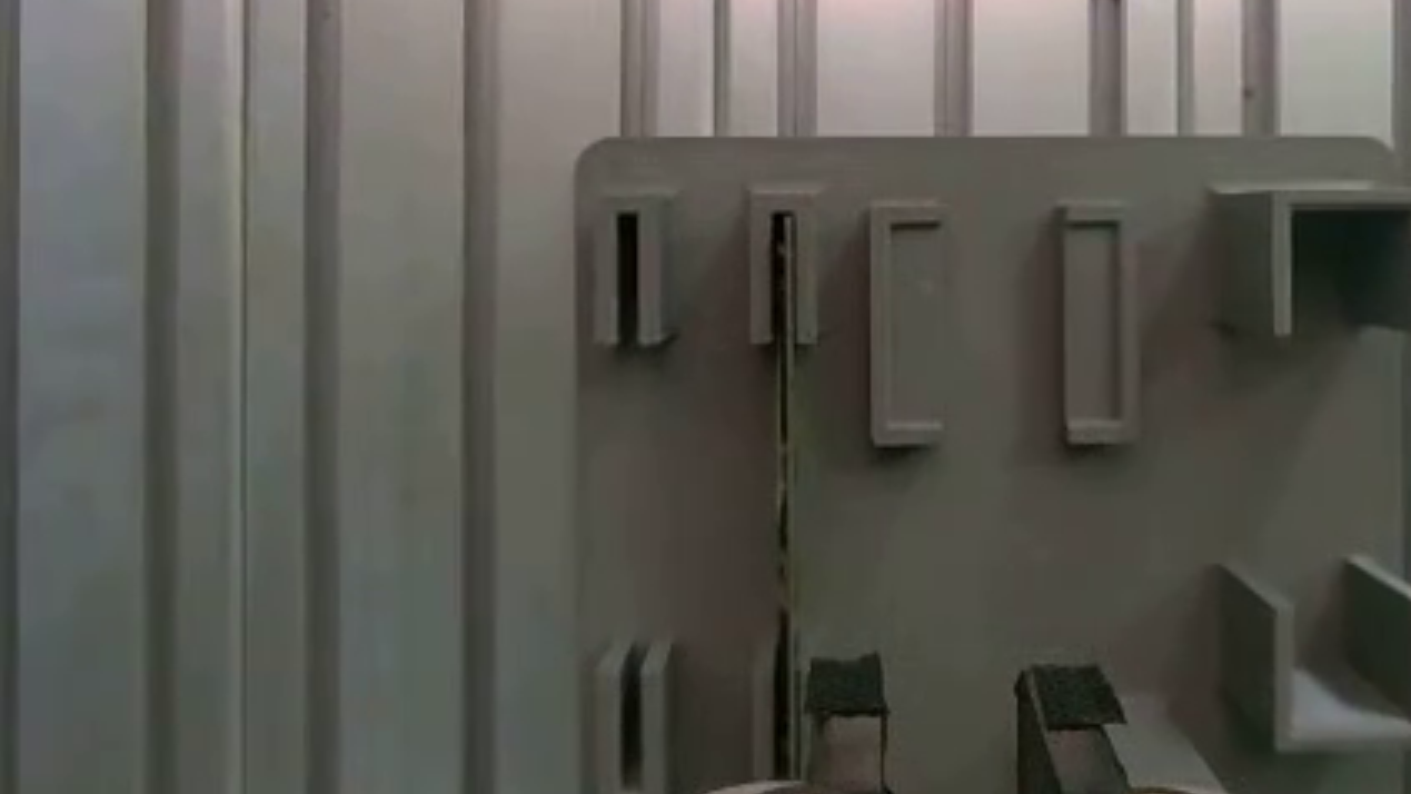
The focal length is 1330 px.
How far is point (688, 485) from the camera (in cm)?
32.7
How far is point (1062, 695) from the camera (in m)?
0.142
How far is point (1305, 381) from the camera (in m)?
0.333
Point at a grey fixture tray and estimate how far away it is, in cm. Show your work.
Location: (1099, 371)
Edge pixels: (580, 565), (1397, 560)
Size in pixels = sqrt((1397 - 580)**2 + (565 - 560)**2) = 817 px
Real size ~ 20.5 cm
Depth = focal length * real size / size in pixels = 1330 * 20.5 / 817 = 33.4 cm
